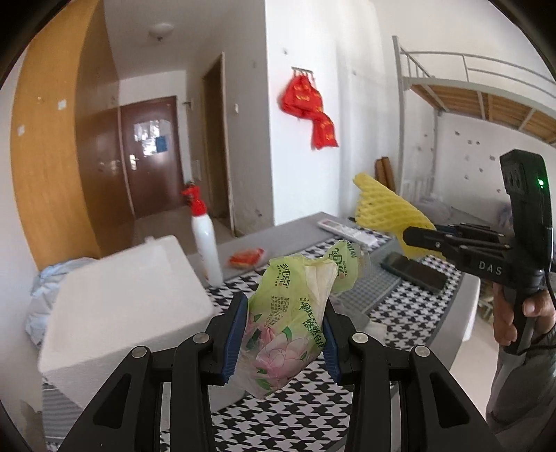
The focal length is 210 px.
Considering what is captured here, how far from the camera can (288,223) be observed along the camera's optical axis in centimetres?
69.2

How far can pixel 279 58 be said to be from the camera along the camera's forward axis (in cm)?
109.2

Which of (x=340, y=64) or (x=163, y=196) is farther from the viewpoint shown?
(x=163, y=196)

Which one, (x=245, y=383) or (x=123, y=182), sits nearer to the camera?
(x=245, y=383)

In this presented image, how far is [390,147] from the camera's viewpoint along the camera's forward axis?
2.127 metres

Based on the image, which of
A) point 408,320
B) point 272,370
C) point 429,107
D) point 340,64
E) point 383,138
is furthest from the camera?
point 383,138

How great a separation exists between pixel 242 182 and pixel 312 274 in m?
1.886

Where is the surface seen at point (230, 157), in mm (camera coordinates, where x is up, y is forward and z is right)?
(826, 1940, -479)

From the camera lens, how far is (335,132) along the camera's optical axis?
1.621 meters

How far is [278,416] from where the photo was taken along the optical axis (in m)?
0.190

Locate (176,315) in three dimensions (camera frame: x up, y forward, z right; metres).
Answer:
(-0.054, 0.137, -0.075)

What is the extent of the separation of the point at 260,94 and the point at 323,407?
1641 mm

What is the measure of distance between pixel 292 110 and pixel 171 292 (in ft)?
4.793

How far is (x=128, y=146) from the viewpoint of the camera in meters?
2.607

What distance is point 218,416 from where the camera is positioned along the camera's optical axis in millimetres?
187

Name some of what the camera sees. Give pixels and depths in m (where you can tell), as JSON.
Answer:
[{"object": "houndstooth tablecloth", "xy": [295, 417], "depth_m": 0.187}, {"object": "green soft tissue pack", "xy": [288, 319], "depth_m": 0.093}, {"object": "white spray bottle", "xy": [206, 240], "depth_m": 0.373}, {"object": "white remote control", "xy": [344, 227], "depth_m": 0.598}, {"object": "dark phone", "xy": [414, 275], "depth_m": 0.392}, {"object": "crumpled pale blue cloth", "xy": [45, 296]}]

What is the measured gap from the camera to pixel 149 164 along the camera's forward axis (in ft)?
9.707

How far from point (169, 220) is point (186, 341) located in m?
3.369
